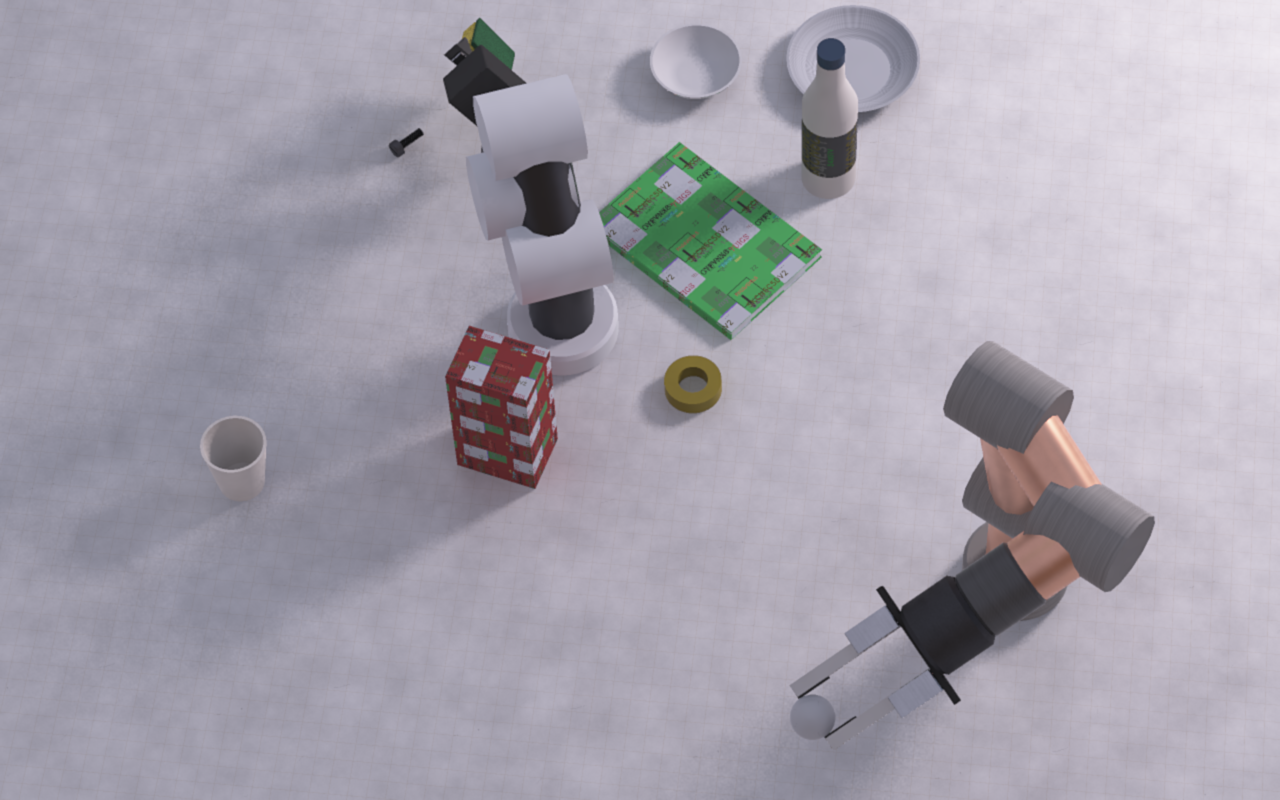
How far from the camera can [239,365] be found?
4125 mm

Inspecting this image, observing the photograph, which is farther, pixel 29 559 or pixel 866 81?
pixel 866 81

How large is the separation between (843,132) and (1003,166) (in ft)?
0.71

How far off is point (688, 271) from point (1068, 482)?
72.3 centimetres

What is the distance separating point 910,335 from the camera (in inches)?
162.17

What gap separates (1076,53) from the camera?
431.0cm

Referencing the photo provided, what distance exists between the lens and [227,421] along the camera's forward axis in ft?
13.13

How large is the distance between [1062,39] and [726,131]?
15.62 inches

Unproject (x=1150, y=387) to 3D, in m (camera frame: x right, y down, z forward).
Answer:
(0.540, -0.013, 4.076)

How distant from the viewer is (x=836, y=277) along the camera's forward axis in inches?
163.83

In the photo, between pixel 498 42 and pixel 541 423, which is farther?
pixel 498 42

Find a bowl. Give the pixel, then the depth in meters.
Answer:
(696,60), 4.316 meters

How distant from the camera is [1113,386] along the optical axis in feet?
13.38

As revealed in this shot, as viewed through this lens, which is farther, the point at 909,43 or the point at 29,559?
the point at 909,43

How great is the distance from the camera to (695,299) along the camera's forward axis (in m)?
4.13

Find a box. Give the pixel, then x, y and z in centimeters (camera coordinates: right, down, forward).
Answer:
(502,406), at (-14.0, 0.7, 391.0)

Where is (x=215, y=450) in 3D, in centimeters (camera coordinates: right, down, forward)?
(-44.3, 5.3, 401.9)

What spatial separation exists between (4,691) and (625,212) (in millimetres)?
851

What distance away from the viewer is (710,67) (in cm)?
431.0
